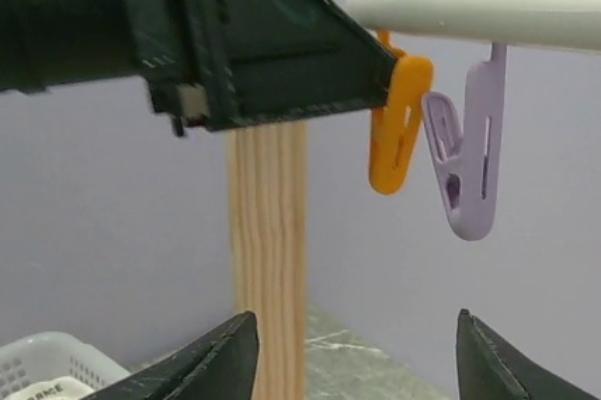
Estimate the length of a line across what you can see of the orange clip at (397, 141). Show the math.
True size ≈ 5.4 cm
Endpoints: (394, 191), (405, 53)
Size in pixels = √((405 − 394)² + (191 − 53)²) = 138 px
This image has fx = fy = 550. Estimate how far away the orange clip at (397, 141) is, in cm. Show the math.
Distance from the camera = focal length × true size ÷ size in pixels = 550 × 5.4 ÷ 138 = 21.5 cm
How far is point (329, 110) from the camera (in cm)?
21.3
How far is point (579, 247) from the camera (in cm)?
53.2
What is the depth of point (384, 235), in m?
0.734
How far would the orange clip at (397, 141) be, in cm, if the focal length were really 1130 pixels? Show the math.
Distance from the camera = focal length × true size ÷ size in pixels = 1130 × 5.4 ÷ 138 = 44.2 cm
